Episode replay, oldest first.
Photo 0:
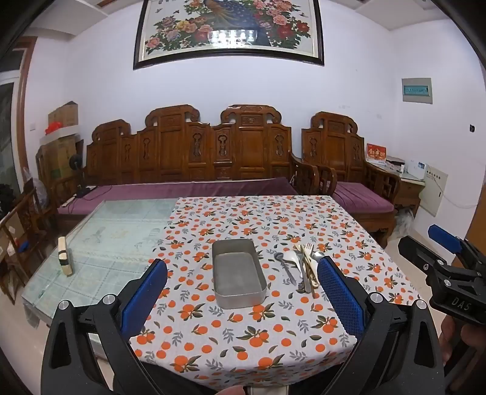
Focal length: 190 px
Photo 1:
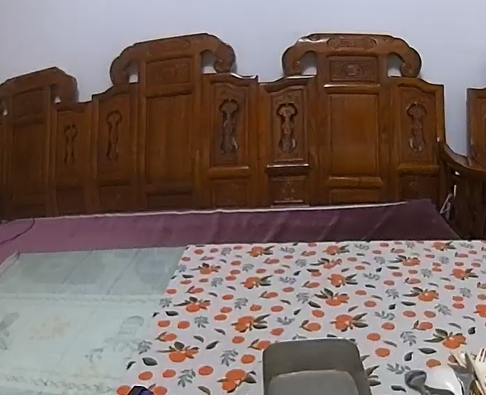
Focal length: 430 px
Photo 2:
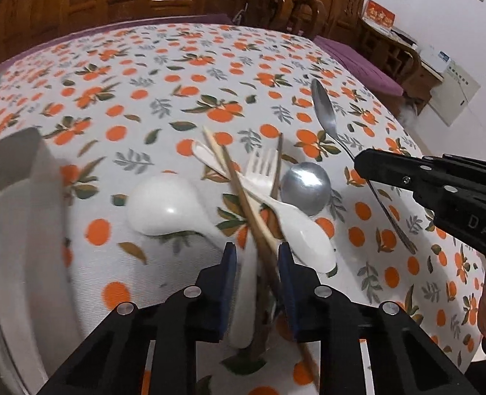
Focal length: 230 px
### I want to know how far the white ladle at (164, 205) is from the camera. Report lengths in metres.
0.15 m

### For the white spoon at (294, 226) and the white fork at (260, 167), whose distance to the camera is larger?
The white fork

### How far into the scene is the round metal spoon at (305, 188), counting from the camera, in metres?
0.17 m

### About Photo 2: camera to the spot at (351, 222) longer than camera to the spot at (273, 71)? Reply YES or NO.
NO

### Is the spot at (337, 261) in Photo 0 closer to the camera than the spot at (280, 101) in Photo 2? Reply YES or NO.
NO

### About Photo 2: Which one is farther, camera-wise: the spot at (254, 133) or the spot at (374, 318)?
The spot at (254, 133)

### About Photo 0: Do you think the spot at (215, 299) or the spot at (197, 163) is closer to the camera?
The spot at (215, 299)

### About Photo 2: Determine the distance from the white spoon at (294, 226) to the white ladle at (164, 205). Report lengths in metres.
0.09 m

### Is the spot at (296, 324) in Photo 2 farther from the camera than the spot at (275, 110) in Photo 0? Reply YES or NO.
NO

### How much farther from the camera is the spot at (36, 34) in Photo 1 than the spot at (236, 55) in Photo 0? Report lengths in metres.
0.49 m

